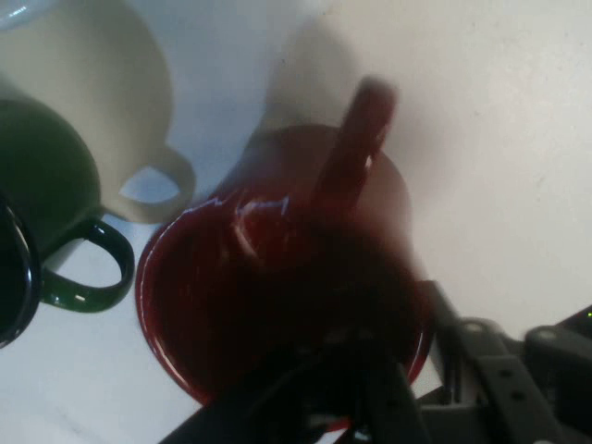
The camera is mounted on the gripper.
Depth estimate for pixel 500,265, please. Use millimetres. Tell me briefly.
Looks like 276 millimetres.

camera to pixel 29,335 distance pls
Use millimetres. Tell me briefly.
Maybe 312 millimetres.

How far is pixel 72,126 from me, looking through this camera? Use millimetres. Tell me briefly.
Approximately 257 millimetres.

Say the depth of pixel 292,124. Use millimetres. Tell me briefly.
Approximately 251 millimetres.

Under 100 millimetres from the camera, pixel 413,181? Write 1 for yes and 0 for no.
0

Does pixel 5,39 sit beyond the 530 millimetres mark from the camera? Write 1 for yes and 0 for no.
0

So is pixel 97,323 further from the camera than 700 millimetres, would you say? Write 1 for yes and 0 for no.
0

